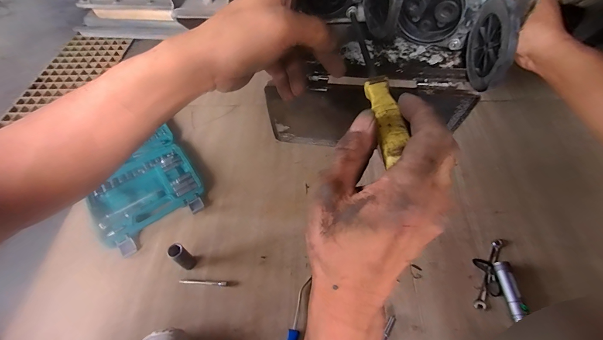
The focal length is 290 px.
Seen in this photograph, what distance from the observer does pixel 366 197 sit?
0.167 m

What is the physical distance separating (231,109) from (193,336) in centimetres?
59.1

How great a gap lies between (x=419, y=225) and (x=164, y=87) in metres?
0.210

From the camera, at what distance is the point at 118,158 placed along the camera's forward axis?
10.54 inches

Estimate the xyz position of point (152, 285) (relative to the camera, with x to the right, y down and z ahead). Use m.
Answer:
(-0.297, 0.229, 0.586)

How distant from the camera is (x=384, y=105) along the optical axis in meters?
0.216

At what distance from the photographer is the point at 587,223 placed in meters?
0.615

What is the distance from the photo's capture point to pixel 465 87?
1.034 feet

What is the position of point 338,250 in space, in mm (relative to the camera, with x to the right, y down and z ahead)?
(22, 48, 177)

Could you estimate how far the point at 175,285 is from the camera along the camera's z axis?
584 mm

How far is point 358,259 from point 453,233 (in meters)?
0.510

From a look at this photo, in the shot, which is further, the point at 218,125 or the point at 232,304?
the point at 218,125

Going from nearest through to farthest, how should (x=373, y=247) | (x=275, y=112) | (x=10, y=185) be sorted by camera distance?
(x=373, y=247) < (x=10, y=185) < (x=275, y=112)

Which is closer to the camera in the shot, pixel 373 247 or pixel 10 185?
pixel 373 247

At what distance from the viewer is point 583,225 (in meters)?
0.614

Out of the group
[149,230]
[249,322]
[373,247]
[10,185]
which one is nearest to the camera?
[373,247]

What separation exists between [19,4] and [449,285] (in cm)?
202.8

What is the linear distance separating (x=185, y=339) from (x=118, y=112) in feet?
1.396

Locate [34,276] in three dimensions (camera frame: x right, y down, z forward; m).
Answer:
(-0.539, 0.215, 0.595)

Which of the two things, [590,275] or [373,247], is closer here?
[373,247]

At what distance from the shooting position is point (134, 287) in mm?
585

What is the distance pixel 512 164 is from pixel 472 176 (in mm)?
138

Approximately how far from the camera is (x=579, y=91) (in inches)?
13.36
